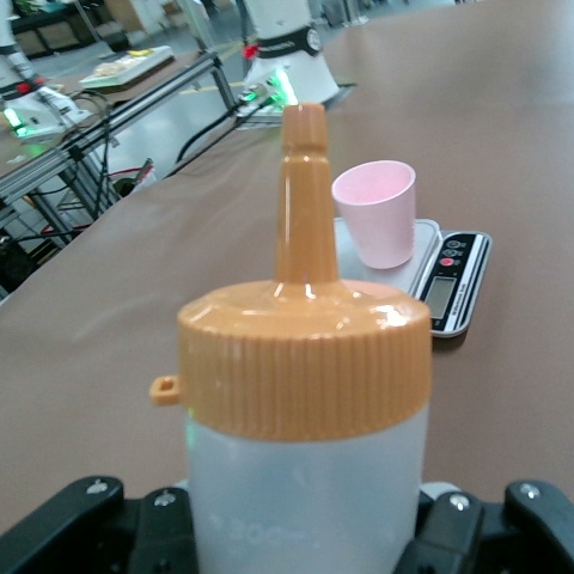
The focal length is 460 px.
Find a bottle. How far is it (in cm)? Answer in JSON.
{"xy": [307, 396], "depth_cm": 7.2}
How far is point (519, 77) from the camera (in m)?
0.825
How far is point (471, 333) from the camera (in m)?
0.416
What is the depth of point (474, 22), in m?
1.165
